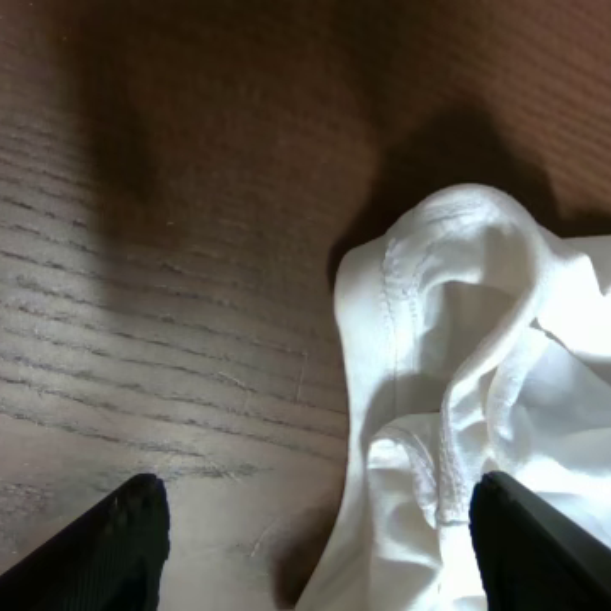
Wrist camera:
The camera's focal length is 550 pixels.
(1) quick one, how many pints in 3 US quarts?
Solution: 3 US quarts is 6 US pints.
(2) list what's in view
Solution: White fabric, brown wood-grain surface, two black gripper fingers
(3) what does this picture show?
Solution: A wrist camera view of a gripper above a rumpled white cloth on a brown wooden-looking surface.
(4) The stitched hem at column 406, row 289 — how far ahead of the fingertips along the approach axis, in millimetres?
Solution: approximately 56 millimeters
(5) Looking at the image, does the stitched hem at column 406, row 289 sit to the right of the end effector? Answer yes or no.
Solution: yes
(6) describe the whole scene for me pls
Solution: A crumpled piece of white fabric with stitched edges lies on the right side of a dark brown wood-grain surface. Two black gripper fingers come in from the bottom corners, the right one over the fabric. The left side of the surface is bare apart from grain lines, light scratches and shadows.
